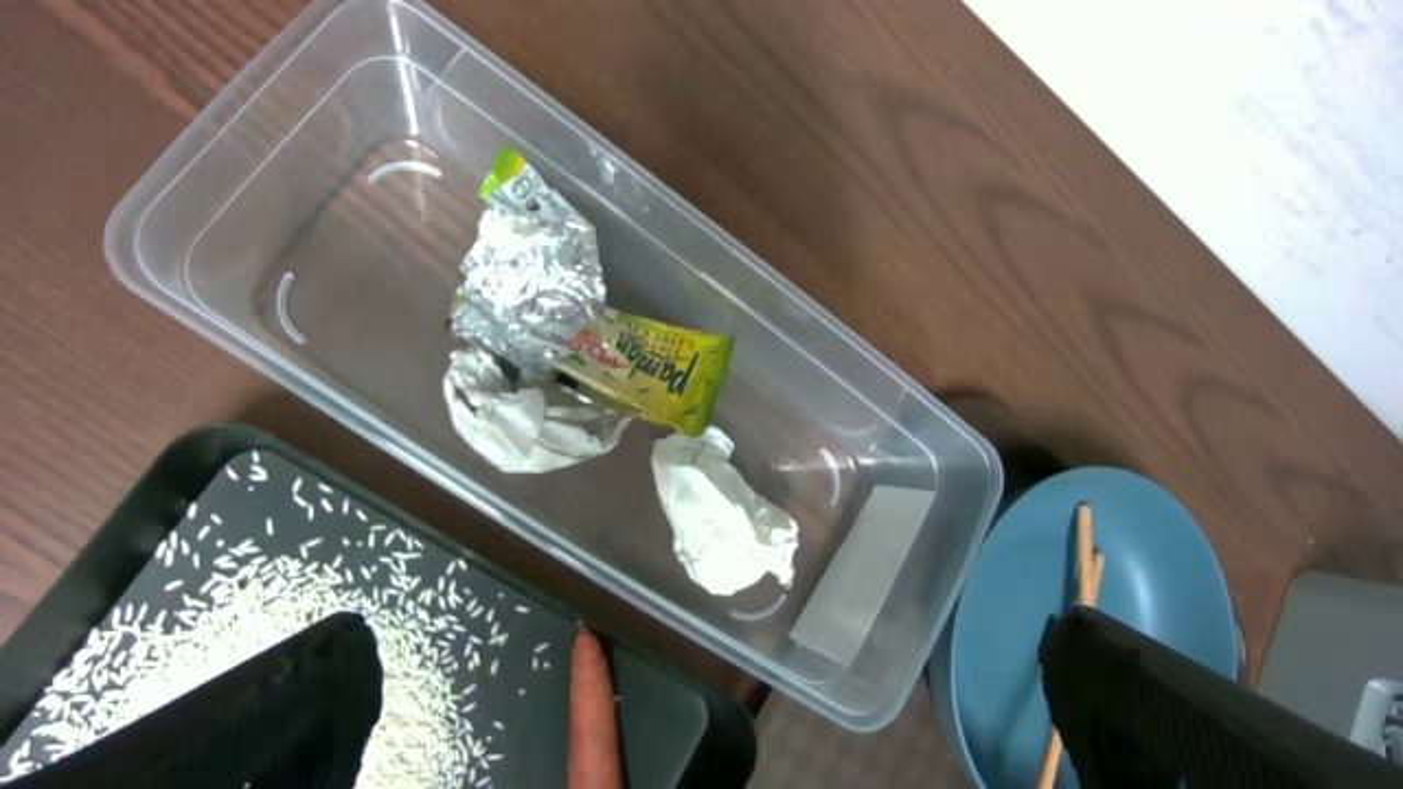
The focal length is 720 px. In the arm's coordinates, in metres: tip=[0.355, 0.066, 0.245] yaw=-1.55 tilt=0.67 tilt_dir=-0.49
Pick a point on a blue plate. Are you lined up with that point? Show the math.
Blue plate: pixel (1162, 581)
Going straight down, the gripper lands at: (508, 527)
Gap right in the image ≈ 0.379 m
Gap up in the image ≈ -0.036 m
Image right, in the arm's axes = (cos(yaw), sin(yaw)) = (cos(-1.55), sin(-1.55)) = (0.021, -1.000)
Image up, in the arm's axes = (-sin(yaw), cos(yaw)) = (1.000, 0.021)
Move = gap right × image right + gap up × image up = 0.379 × (0.021, -1.000) + (-0.036) × (1.000, 0.021) = (-0.028, -0.380) m
Goal = tip + move = (0.355, 0.066) + (-0.028, -0.380) = (0.327, -0.314) m
Length of the move = √((-0.028)² + (-0.380)²) = 0.381 m
Lined up (within 0.02 m)? 0.381 ≥ 0.02, so no
